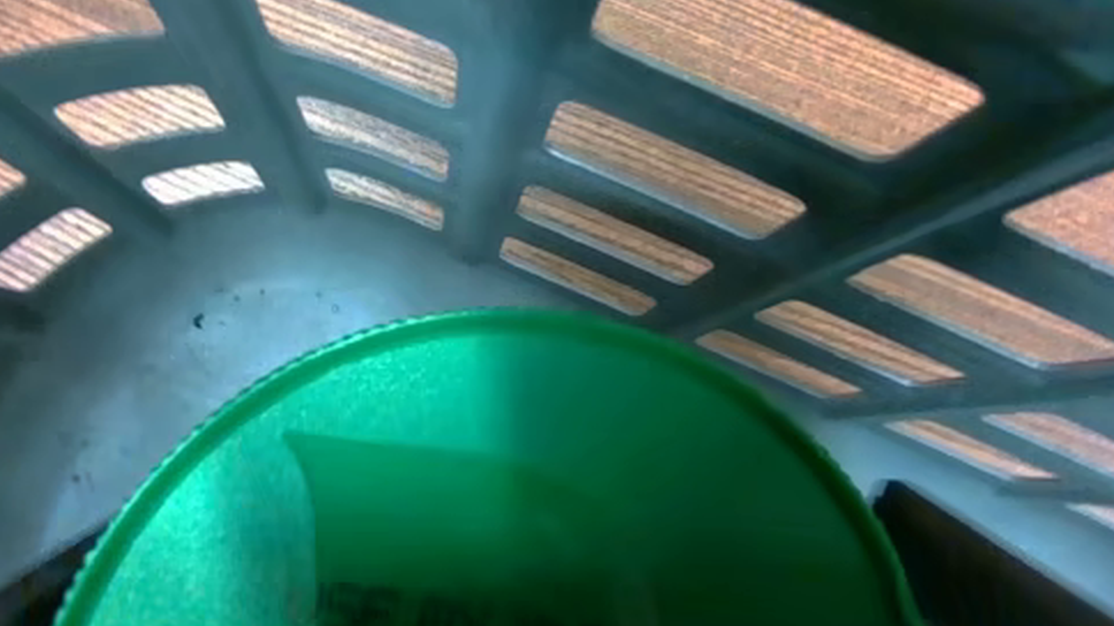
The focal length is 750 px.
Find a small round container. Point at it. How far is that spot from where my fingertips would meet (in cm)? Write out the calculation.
Where the fingertips would meet: at (530, 524), depth ≈ 9.5 cm
Small round container: at (498, 493), depth ≈ 5.8 cm
Forward = object depth - fingertip depth = 5.8 - 9.5 = -3.7 cm
Right of the fingertips ≈ -0.2 cm
Down from the fingertips ≈ -1.6 cm
Straight-line distance = √(forward² + right² + down²) = √((-3.7)² + (-0.2)² + (-1.6)²) = 4.0 cm
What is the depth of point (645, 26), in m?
0.195
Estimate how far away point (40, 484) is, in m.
0.126
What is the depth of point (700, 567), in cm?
5.8
